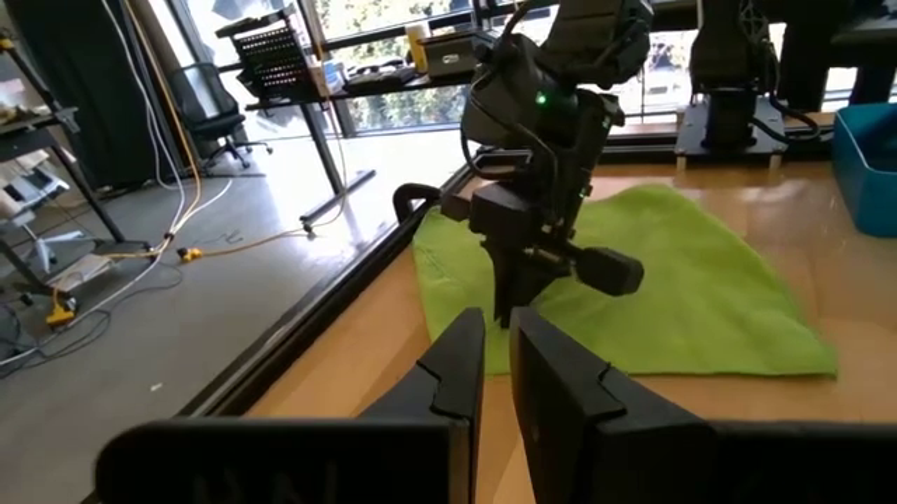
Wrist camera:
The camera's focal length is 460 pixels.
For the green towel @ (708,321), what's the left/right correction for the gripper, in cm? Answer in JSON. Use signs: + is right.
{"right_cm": 20.0}

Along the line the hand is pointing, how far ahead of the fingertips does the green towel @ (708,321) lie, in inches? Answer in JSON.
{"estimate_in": 9.3}

